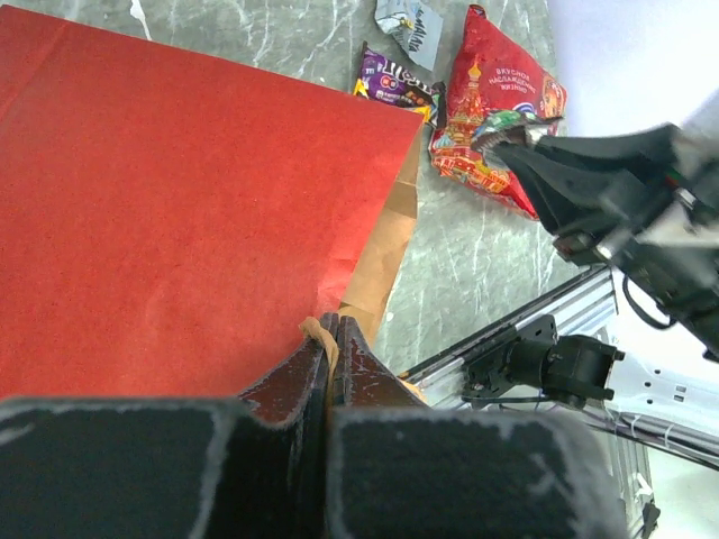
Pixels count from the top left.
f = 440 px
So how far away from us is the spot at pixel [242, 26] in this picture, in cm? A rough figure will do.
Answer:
42 centimetres
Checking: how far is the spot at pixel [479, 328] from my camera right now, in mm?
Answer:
602 millimetres
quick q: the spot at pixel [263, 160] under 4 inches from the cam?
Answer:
no
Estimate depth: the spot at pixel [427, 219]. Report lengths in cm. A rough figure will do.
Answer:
55 centimetres
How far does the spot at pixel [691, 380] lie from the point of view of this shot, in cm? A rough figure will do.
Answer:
46 centimetres
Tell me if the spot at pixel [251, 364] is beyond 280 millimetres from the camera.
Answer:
no
